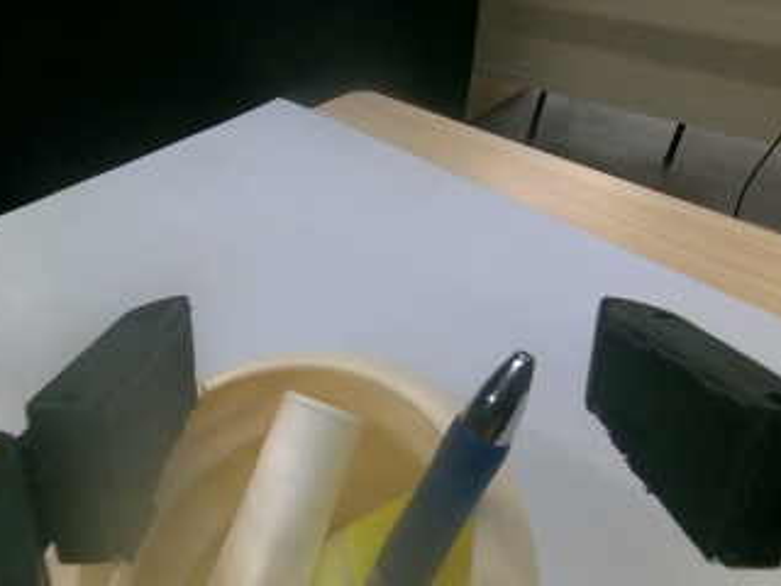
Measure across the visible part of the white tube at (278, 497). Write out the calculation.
Physical span: about 2.3 cm
Endpoints: (247, 486), (329, 517)
Span in pixels = sqrt((329 - 247)^2 + (517 - 486)^2) = 88 px
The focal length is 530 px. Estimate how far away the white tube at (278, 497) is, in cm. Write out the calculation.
Depth = focal length * physical span / span in pixels = 530 * 2.3 / 88 = 13.9 cm
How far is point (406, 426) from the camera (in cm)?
12.8
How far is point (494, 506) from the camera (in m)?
0.10
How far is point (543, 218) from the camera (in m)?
0.33
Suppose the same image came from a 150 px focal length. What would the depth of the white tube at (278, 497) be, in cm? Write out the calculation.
Depth = focal length * physical span / span in pixels = 150 * 2.3 / 88 = 3.9 cm
